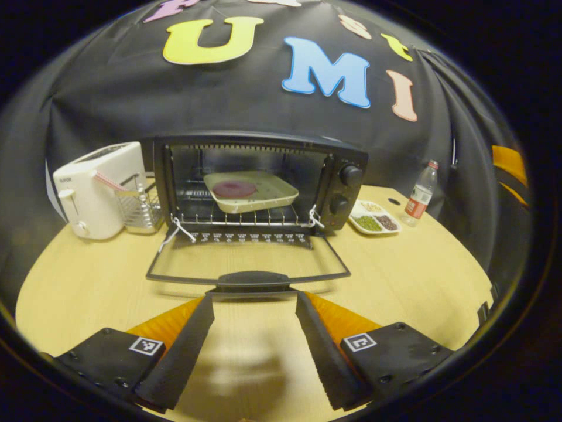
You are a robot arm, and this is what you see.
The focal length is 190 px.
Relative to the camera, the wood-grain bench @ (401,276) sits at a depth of 12.1 in.
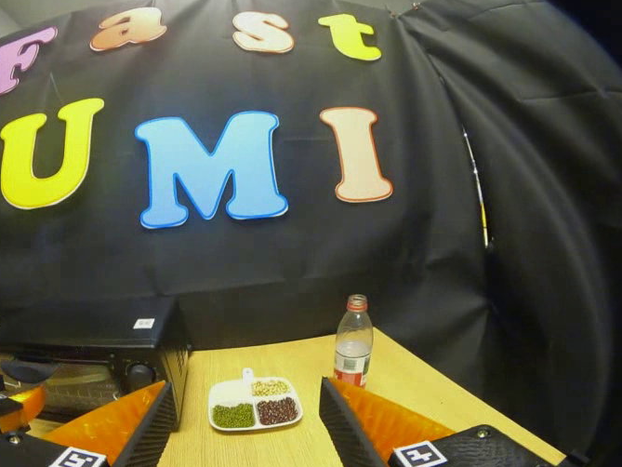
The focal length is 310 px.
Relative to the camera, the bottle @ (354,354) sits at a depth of 16.7 in.
